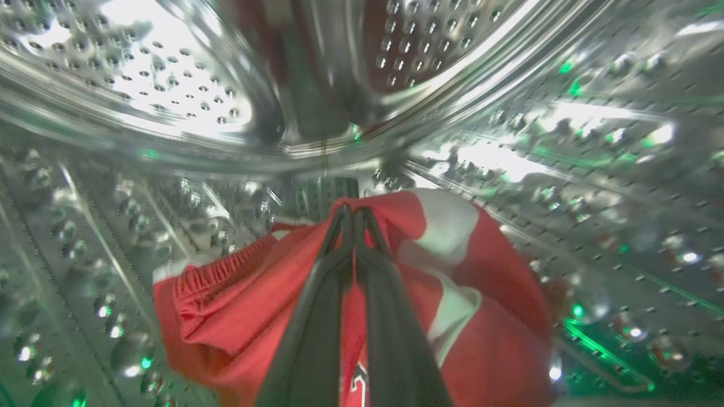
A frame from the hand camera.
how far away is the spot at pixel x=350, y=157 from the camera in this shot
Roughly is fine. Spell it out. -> Two hundred ninety-two millimetres
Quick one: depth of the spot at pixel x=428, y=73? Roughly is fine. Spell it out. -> Two hundred fifty-seven millimetres
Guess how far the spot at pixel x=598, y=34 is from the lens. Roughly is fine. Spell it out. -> One hundred eighty-eight millimetres
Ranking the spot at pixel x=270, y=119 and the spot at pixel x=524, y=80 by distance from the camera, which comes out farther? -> The spot at pixel x=270, y=119
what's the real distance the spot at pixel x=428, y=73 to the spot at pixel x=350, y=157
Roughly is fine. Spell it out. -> One hundred nine millimetres
